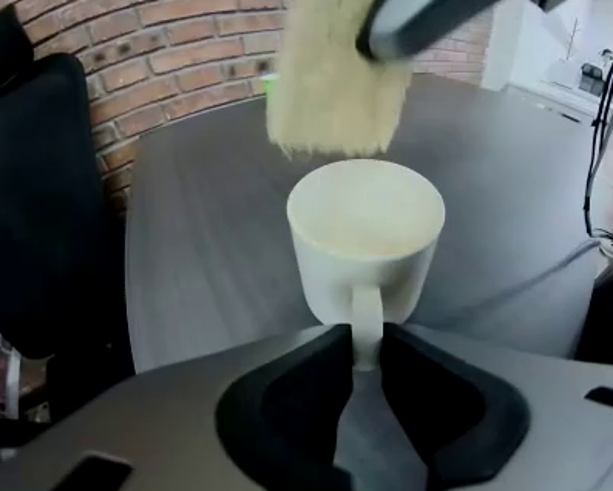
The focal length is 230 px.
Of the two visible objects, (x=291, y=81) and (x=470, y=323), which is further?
(x=470, y=323)

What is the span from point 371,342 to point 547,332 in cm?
15.8

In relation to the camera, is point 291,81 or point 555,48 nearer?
point 291,81

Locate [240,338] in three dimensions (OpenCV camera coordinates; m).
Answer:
(-0.052, 0.071, 0.178)

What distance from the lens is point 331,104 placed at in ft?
0.289

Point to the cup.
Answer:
(365, 235)

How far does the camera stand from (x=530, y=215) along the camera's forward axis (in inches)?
7.84

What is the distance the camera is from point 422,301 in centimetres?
16.9

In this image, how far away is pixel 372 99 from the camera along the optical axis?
89 millimetres

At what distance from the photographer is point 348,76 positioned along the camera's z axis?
0.079 m

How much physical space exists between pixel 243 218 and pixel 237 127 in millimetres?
312

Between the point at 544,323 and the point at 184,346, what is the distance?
0.945ft

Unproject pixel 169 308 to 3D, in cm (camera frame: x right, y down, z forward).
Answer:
(-12.2, 5.6, 20.3)

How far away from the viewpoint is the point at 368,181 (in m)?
0.136

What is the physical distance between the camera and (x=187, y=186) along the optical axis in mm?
333

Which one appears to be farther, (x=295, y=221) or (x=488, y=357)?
(x=295, y=221)

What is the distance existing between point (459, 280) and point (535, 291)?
0.075 metres

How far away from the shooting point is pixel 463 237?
20.1cm
